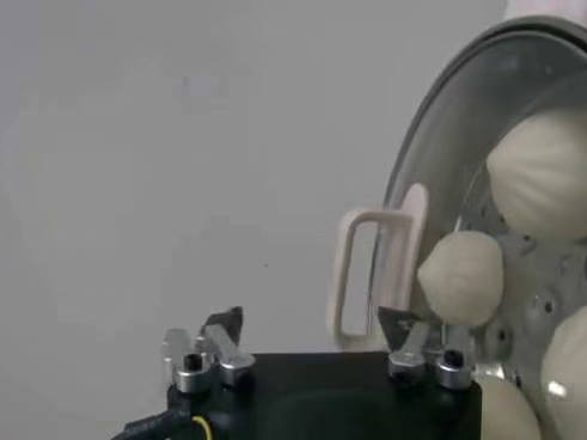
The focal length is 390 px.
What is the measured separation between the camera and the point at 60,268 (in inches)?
20.55

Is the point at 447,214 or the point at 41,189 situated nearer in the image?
the point at 447,214

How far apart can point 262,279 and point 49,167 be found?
31.6 cm

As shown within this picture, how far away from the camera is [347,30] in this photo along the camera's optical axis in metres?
0.498

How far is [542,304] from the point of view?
0.245m

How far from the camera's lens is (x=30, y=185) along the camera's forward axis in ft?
1.672

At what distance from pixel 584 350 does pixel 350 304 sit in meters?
0.410

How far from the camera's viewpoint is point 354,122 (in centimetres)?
51.8

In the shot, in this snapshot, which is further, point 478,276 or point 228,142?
point 228,142

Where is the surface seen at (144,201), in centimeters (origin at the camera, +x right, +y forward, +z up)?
(-19.8, 51.8, 2.4)

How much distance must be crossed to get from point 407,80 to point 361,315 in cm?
32.2

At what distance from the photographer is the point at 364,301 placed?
0.555 m

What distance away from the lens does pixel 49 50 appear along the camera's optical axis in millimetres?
494

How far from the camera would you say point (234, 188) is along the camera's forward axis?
0.521 metres

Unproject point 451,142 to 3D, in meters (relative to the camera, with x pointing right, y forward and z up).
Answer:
(0.123, 0.307, 0.060)

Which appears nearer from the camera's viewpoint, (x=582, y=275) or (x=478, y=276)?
(x=582, y=275)

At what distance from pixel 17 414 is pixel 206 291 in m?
0.321

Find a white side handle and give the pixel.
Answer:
[364, 275]
